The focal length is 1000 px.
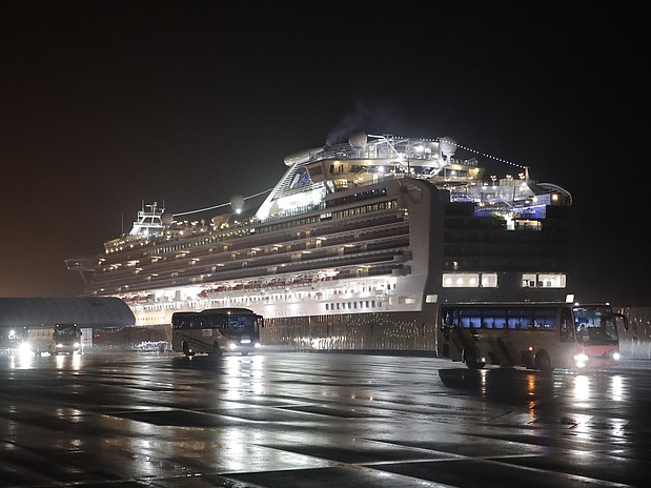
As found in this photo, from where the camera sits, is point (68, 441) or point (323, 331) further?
point (323, 331)

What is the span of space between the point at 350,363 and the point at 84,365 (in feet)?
42.1

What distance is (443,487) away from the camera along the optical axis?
36.5 feet

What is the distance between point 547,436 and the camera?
15.7m

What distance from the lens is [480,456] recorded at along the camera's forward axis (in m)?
13.5

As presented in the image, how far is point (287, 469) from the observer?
40.9ft

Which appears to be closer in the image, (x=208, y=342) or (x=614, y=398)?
(x=614, y=398)

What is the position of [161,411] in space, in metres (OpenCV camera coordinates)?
(-3.34, 3.42, 20.47)

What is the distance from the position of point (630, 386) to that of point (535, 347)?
7727 mm

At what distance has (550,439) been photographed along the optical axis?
1547 centimetres

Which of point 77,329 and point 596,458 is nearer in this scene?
point 596,458

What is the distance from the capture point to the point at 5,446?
1505cm

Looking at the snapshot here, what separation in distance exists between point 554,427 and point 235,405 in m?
7.53

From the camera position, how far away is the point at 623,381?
1180 inches

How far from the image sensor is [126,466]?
12804mm

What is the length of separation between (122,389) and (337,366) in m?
14.8

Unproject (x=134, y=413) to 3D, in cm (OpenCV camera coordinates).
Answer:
(-381, 338, 2004)

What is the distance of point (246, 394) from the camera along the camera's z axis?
24967 millimetres

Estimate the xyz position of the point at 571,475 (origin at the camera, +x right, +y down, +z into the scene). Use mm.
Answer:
(2913, 2746, 11832)

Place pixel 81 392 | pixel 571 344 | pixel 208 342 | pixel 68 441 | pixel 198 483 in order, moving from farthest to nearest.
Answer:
1. pixel 208 342
2. pixel 571 344
3. pixel 81 392
4. pixel 68 441
5. pixel 198 483

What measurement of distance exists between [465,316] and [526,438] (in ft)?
75.6

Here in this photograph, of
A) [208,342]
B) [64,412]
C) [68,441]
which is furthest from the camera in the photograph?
[208,342]

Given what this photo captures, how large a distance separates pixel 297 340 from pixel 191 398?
170 feet
